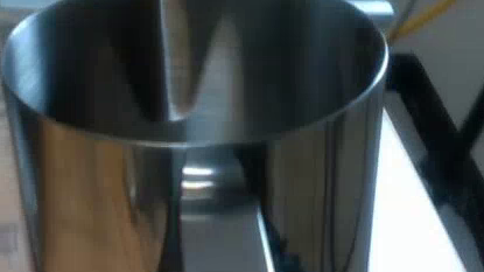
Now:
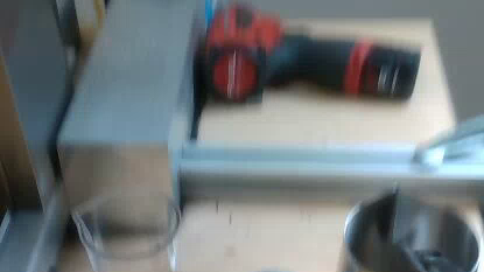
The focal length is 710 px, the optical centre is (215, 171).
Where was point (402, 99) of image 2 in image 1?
out of view
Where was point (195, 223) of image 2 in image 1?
hidden
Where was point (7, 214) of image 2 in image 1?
out of view
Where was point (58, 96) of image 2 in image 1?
out of view
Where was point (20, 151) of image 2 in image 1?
out of view
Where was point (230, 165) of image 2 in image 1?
hidden
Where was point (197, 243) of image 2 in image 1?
hidden
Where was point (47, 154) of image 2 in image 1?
out of view
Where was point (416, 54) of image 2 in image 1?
out of view
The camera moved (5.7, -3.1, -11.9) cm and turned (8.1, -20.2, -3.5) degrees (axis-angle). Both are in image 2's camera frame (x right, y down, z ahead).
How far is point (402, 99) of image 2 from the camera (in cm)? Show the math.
In image 1: out of view, so can't triangulate
Depth by eye: about 64.1 cm
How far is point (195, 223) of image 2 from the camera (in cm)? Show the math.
In image 1: hidden, so can't triangulate
Depth by eye: about 53.6 cm
